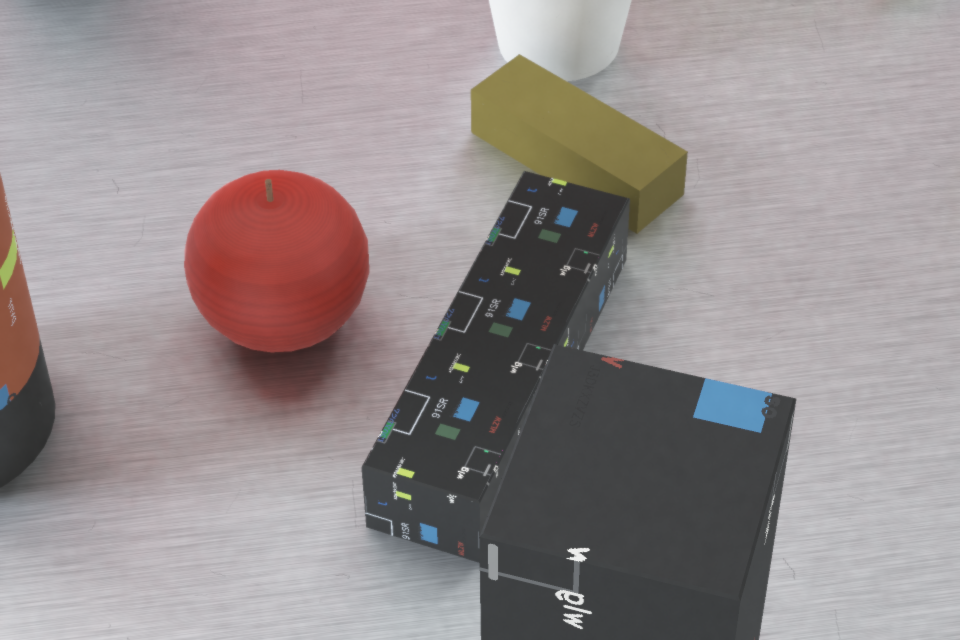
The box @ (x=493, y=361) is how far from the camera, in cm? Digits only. 81.7
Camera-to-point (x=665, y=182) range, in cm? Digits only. 91.3
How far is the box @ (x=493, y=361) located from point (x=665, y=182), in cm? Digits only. 14.3
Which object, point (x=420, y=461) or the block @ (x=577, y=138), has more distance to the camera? block @ (x=577, y=138)
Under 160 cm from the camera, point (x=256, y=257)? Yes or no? Yes
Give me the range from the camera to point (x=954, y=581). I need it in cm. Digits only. 79.2
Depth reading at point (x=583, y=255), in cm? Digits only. 85.6
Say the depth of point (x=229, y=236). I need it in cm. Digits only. 82.9
